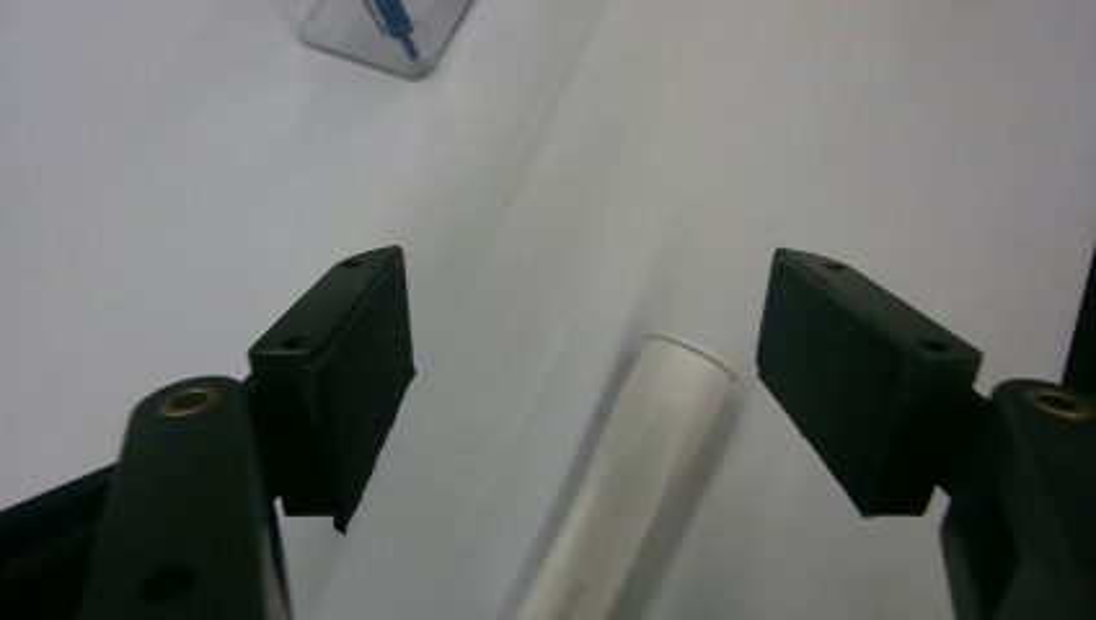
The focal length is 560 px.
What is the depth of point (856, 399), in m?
0.081
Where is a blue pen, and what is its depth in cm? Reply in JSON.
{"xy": [396, 29], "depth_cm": 18.2}
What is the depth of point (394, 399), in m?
0.103
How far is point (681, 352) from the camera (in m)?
0.140
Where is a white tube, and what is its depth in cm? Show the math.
Location: (678, 381)
Opposite edges: (587, 473), (657, 508)
Apparent size = √((657 − 587)² + (508 − 473)²) = 78 px
True size ≈ 1.9 cm
Distance from the camera = focal length × true size ÷ apparent size = 560 × 1.9 ÷ 78 = 13.6 cm
